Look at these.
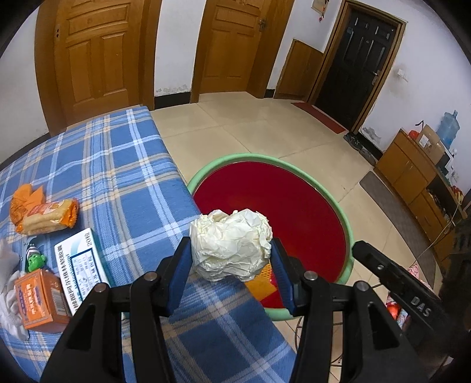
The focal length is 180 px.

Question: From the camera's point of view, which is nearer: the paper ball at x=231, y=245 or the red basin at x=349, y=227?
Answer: the paper ball

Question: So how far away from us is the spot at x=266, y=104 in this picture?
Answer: 1861 mm

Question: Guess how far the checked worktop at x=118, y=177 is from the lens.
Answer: 185 mm

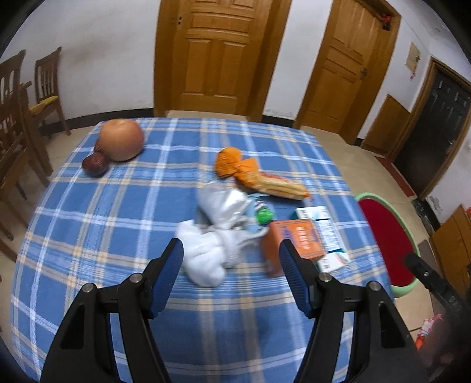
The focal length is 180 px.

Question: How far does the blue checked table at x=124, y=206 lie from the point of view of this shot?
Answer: 194 mm

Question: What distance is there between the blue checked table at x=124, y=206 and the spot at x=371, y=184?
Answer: 1904 mm

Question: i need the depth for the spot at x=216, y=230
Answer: 155 mm

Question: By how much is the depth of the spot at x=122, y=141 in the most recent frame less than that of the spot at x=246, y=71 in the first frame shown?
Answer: 1566 mm

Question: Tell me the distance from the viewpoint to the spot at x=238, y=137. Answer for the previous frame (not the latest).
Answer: 1287 mm

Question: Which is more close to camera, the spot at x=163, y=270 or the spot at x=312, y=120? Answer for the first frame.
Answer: the spot at x=163, y=270

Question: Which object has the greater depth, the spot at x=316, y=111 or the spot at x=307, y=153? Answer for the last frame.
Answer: the spot at x=316, y=111

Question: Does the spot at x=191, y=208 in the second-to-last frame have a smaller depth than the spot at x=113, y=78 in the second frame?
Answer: yes

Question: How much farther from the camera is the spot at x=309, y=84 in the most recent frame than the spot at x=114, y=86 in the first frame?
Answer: 215 mm

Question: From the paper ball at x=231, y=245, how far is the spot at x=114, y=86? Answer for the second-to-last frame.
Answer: 1727 mm

